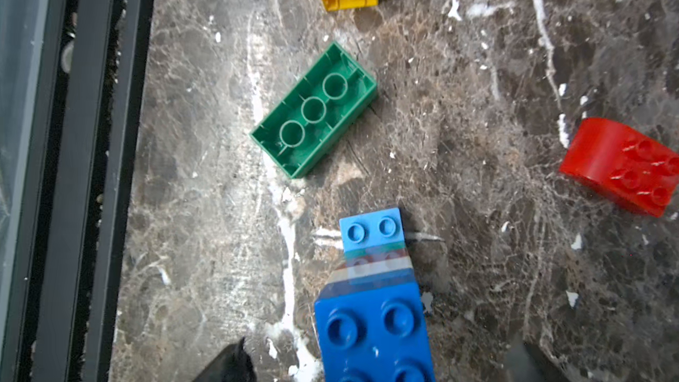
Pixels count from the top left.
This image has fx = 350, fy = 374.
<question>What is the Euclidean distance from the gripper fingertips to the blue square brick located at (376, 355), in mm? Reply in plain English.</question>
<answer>The distance from the fingertips to the blue square brick located at (376, 355) is 7 mm.</answer>
